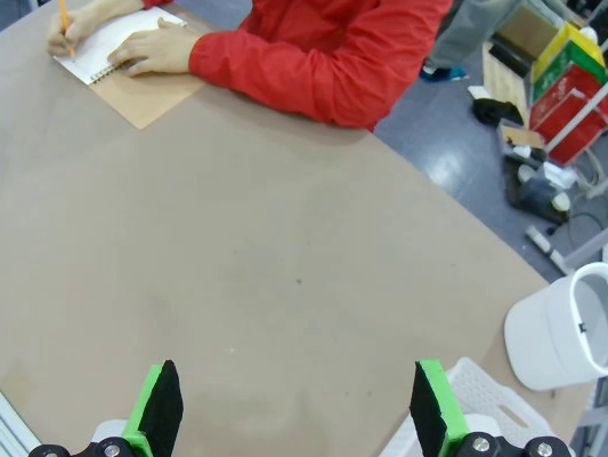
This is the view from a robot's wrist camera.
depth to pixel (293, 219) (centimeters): 51.7
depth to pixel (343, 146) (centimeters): 58.5
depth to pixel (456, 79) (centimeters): 211.9
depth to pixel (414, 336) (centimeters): 47.7
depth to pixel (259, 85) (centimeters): 55.4
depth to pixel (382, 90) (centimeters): 54.5
